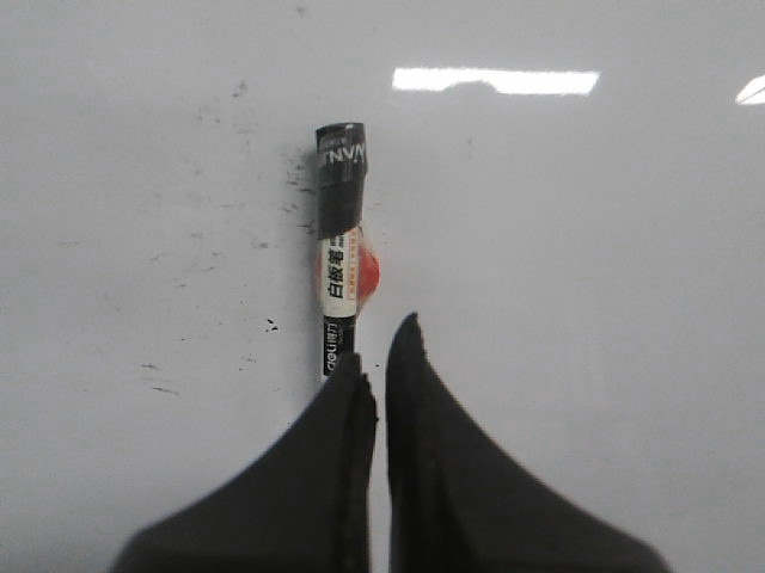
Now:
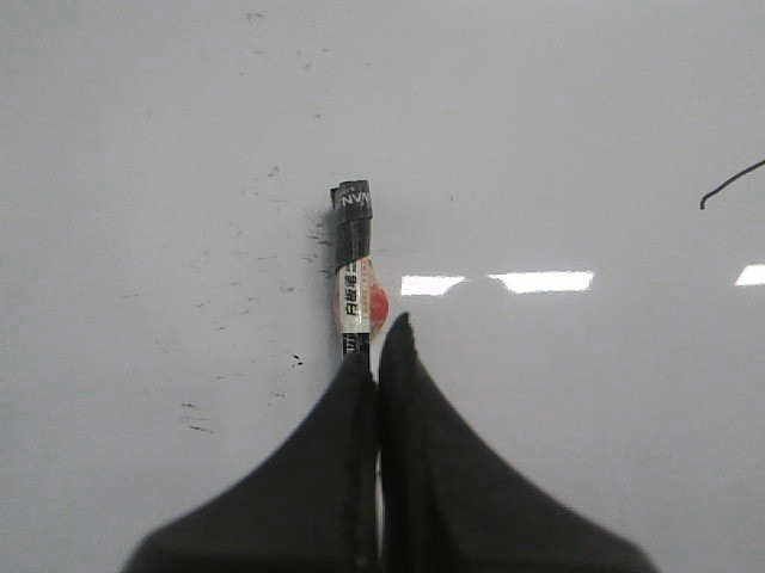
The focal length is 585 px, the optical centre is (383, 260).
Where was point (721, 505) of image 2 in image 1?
[708, 484]
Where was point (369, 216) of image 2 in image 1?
[363, 173]
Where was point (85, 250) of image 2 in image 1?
[3, 183]
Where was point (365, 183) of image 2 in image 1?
[360, 128]
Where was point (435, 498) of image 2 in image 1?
on the gripper
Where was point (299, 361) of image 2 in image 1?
[273, 325]
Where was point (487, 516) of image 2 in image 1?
on the gripper
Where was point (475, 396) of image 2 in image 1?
[469, 370]
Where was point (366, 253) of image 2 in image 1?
[356, 221]
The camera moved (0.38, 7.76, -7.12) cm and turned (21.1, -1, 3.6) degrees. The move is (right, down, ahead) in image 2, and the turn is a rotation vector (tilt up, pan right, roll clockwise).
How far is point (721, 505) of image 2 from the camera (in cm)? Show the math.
In image 1: (708, 484)
Lens distortion: small
Corrected for the turn = (708, 484) rotated by (-21.1, 1, -3.6) degrees = (830, 762)
Disparity in y = 762 - 505 = 257 px
Pixels from centre = 762 - 260 = 502 px
Depth = (focal length * move down - pixels from centre * move ahead) / disparity = (585 * 7.76 - 502 * (-7.12)) / 257 = (4539.6 - (-3574.24)) / 257 = 8113.84 / 257 = 31.6 cm
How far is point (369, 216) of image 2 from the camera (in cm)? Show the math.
In image 1: (363, 173)
Lens distortion: small
Corrected for the turn = (363, 173) rotated by (-21.1, 1, -3.6) degrees = (375, 392)
Disparity in y = 392 - 216 = 176 px
Pixels from centre = 392 - 260 = 132 px
Depth = (focal length * move down - pixels from centre * move ahead) / disparity = (585 * 7.76 - 132 * (-7.12)) / 176 = (4539.6 - (-939.84)) / 176 = 5479.44 / 176 = 31.1 cm
